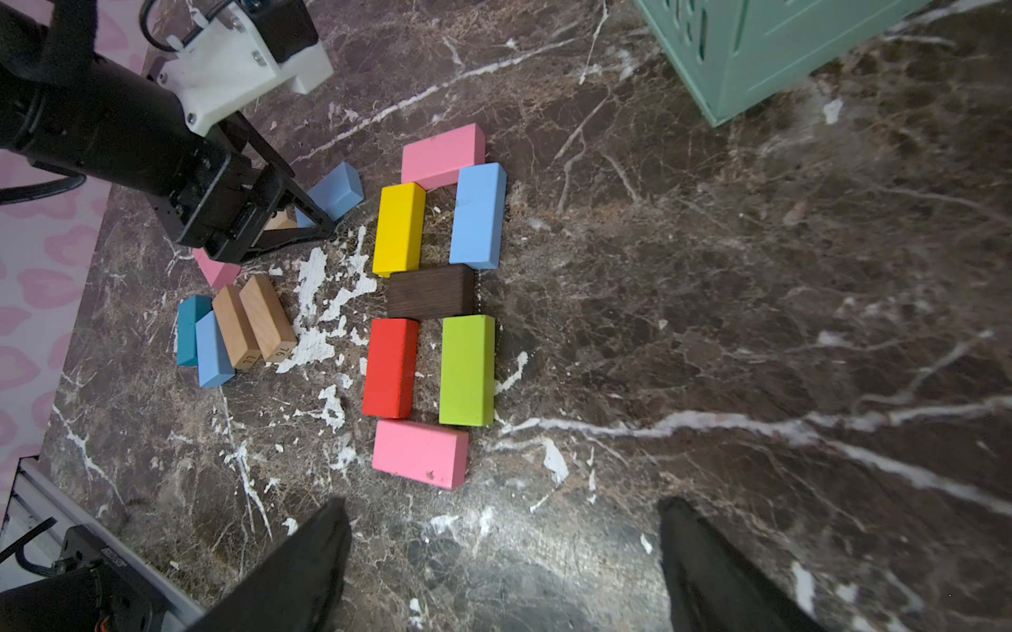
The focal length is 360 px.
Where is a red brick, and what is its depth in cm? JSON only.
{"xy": [391, 367], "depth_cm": 23.3}
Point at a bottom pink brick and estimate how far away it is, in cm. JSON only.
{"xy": [420, 451], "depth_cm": 21.4}
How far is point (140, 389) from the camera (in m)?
0.394
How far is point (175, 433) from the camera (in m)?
0.351
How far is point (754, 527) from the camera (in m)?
0.155
